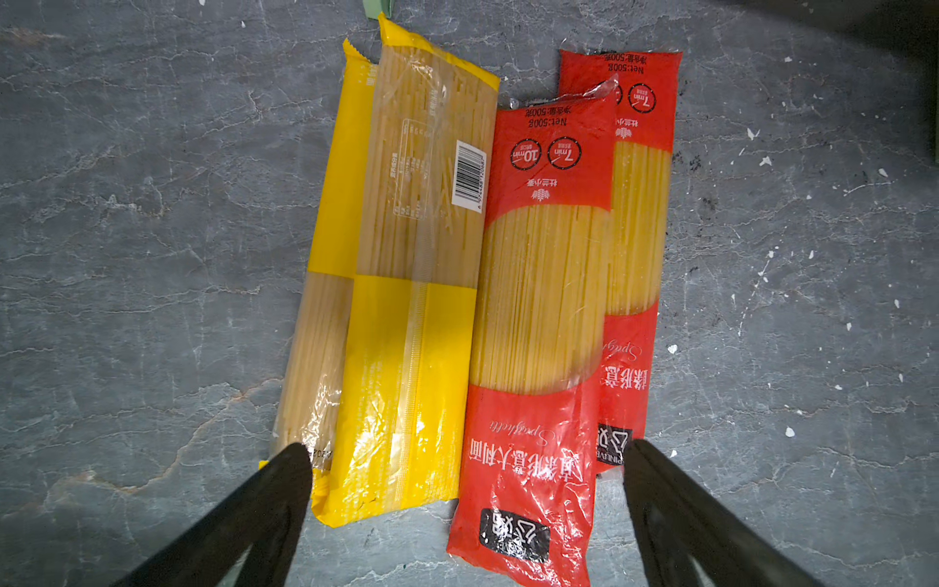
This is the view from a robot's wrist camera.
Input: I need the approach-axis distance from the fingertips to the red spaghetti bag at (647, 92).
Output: 201 millimeters
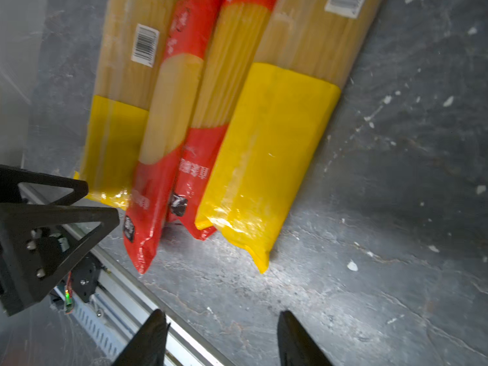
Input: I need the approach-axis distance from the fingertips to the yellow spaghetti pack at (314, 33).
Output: 148 millimeters
